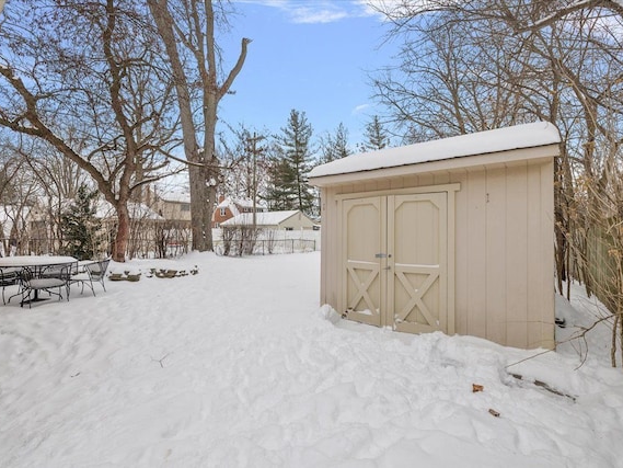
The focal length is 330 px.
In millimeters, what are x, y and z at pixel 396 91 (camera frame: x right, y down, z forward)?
(2260, -3759, 8778)

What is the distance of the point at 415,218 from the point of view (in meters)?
4.17

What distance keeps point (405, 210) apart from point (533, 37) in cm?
347

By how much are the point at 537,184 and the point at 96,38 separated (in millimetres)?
7500

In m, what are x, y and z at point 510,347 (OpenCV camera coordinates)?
(2.10, 1.20, 3.49)

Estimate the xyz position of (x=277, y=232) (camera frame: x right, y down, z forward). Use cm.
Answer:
(-168, -6, 1668)

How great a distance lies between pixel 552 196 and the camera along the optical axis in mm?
3315

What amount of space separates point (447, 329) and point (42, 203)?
15.0 m

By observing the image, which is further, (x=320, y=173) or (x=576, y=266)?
(x=576, y=266)

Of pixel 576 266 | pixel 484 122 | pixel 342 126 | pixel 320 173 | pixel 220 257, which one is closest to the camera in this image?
pixel 320 173

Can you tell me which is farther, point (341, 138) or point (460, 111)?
point (341, 138)

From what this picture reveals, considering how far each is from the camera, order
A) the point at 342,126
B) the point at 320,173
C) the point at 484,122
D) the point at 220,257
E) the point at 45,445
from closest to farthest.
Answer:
the point at 45,445 → the point at 320,173 → the point at 484,122 → the point at 220,257 → the point at 342,126

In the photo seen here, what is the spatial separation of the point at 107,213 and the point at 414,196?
1049cm

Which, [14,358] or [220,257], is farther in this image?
[220,257]

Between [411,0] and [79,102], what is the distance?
6.49 metres

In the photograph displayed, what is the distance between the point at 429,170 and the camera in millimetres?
3864

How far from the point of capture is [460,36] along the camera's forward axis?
4.93 meters

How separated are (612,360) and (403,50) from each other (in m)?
5.31

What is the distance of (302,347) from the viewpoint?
369 cm

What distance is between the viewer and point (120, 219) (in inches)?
326

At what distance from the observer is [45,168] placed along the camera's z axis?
466 inches

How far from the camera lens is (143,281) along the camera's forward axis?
23.6 feet

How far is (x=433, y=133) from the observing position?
9.23 metres
